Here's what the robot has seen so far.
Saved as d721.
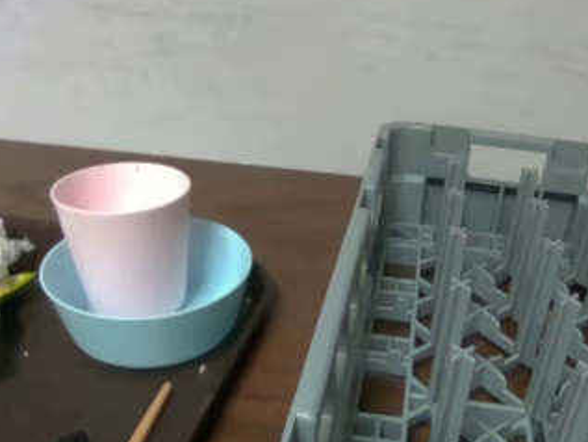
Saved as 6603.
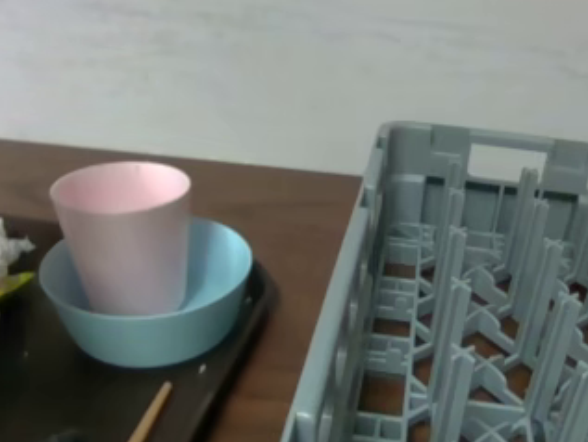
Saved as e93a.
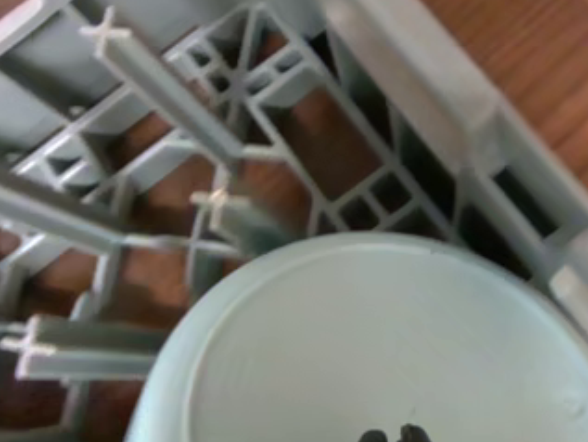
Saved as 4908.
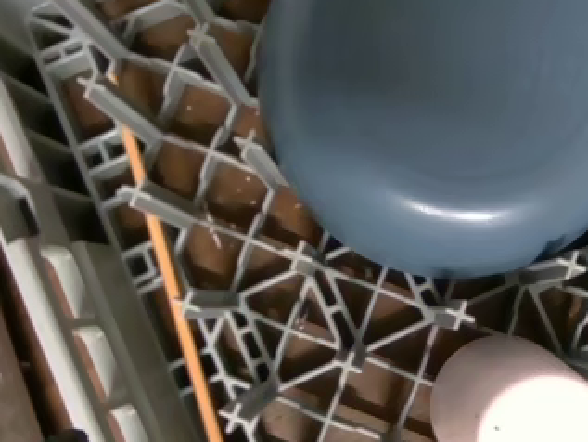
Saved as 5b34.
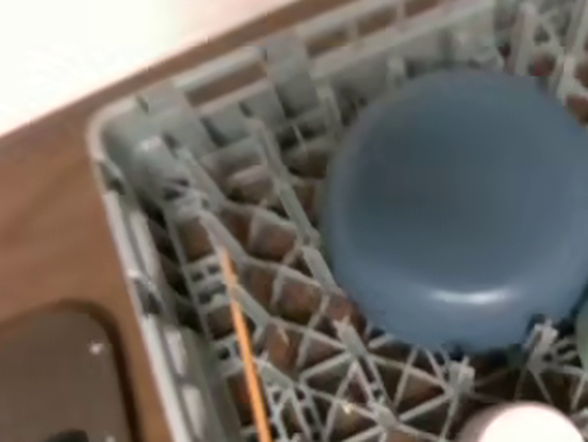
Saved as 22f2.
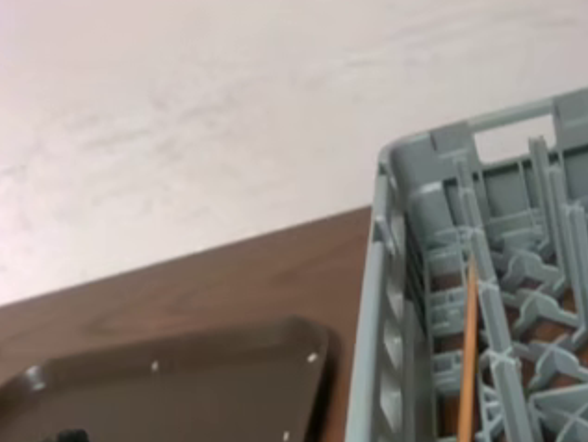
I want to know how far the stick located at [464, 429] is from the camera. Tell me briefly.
28.2 centimetres.
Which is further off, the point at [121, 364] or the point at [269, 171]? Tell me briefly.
The point at [269, 171] lies farther out.
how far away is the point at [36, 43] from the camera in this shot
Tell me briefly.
I'd estimate 60.2 centimetres.
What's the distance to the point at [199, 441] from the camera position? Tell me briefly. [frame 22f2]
38.8 centimetres, roughly.
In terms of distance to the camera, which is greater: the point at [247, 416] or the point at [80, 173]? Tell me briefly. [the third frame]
The point at [80, 173] is further away.
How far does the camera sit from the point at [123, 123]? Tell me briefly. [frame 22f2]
62.2 centimetres, roughly.
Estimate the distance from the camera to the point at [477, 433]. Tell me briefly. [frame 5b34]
About 30.3 centimetres.
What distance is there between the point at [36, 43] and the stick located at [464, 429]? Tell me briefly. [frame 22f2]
About 52.2 centimetres.
